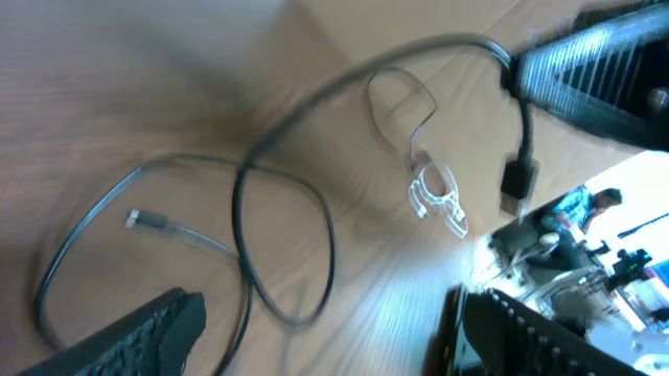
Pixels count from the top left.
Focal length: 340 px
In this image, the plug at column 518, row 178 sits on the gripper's right.
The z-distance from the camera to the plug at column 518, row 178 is 16 cm.
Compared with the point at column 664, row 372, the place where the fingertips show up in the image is higher.
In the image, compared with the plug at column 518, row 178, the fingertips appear lower.
